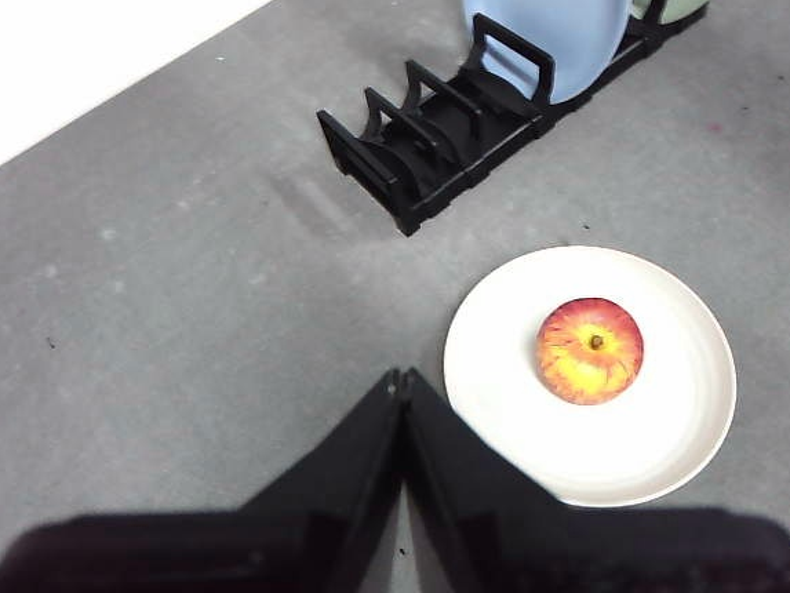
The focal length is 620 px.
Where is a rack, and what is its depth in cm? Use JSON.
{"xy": [479, 106], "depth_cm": 61.8}
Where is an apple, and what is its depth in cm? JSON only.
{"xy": [589, 341], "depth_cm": 44.5}
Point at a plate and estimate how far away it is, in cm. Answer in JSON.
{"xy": [622, 451], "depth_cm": 44.0}
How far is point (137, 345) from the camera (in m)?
0.567
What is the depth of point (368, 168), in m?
0.575
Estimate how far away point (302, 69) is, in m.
0.737
